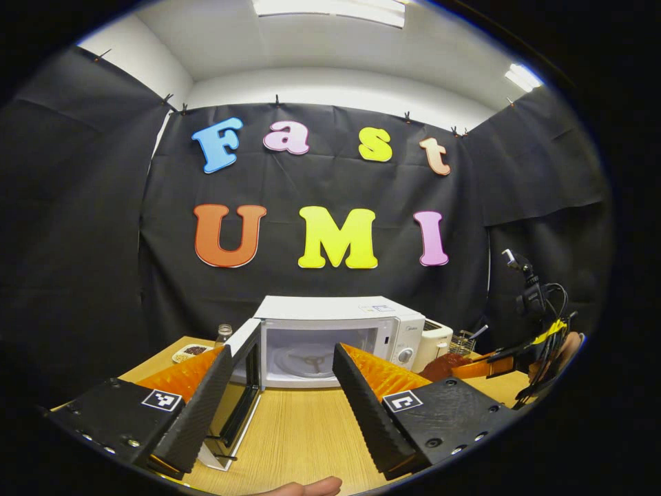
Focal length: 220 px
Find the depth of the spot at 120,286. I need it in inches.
20.6 inches

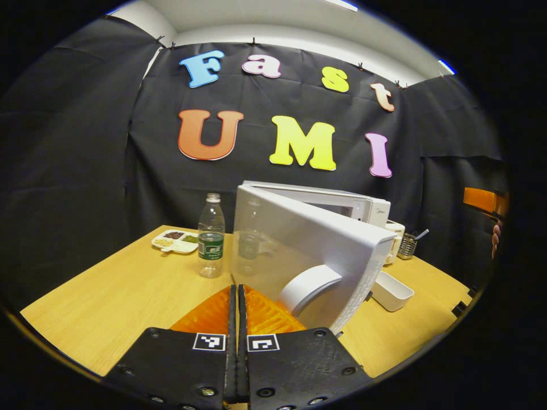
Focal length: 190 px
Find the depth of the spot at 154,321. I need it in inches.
7.2 inches

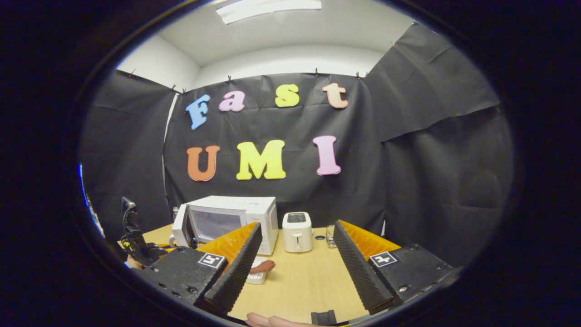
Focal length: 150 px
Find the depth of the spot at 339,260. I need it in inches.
18.3 inches

